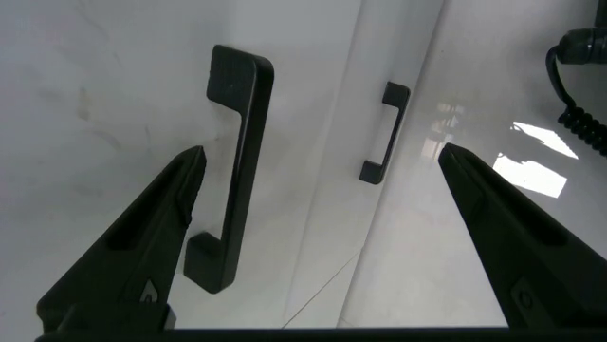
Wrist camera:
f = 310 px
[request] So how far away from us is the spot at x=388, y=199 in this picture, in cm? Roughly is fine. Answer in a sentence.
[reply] From the lens, the spot at x=388, y=199 is about 49 cm away.
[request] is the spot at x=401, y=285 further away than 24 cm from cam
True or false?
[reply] True
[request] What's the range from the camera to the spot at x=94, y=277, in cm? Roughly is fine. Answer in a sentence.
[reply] From the lens, the spot at x=94, y=277 is about 7 cm away.
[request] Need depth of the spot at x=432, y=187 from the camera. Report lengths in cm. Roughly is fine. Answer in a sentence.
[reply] The distance between the lens and the spot at x=432, y=187 is 46 cm.
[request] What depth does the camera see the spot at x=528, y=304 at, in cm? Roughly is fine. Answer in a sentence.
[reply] The spot at x=528, y=304 is at a depth of 8 cm.
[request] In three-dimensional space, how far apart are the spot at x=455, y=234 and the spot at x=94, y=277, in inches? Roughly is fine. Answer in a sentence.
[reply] From the spot at x=455, y=234 to the spot at x=94, y=277 it is 18 in.
